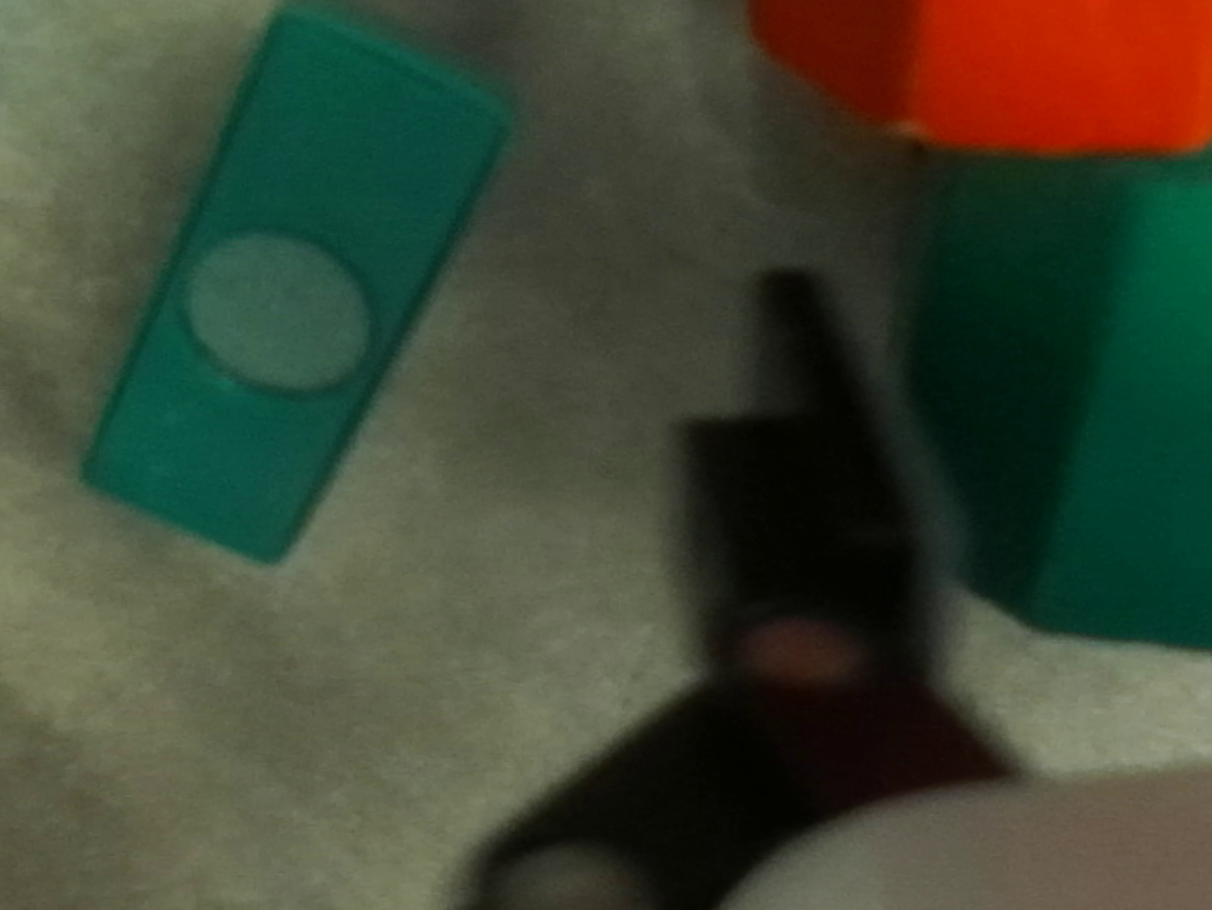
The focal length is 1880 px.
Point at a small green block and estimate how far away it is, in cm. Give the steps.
Location: (367, 133)
Edges: (185, 226), (406, 336)
Apparent size = sqrt((406 - 185)^2 + (336 - 226)^2) = 247 px
Actual size: about 1.9 cm
Distance = focal length * actual size / apparent size = 1880 * 1.9 / 247 = 14.5 cm
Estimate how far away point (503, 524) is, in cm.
19.2
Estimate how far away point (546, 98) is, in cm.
16.5
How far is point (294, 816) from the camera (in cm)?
22.1
